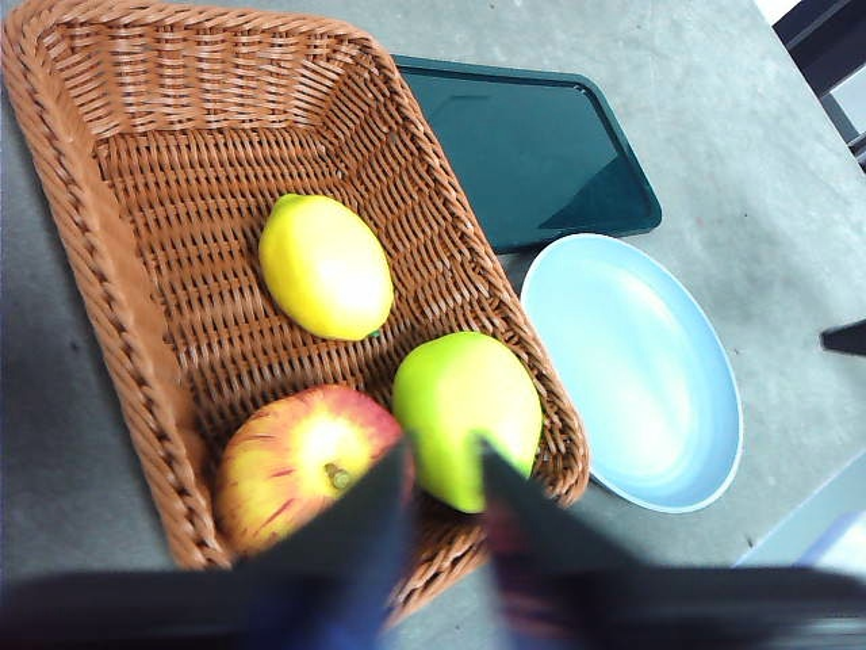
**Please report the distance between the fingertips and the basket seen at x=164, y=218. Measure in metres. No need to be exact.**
0.24 m

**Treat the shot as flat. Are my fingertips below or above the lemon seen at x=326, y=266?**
Below

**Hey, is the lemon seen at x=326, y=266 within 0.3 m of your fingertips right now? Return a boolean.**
True

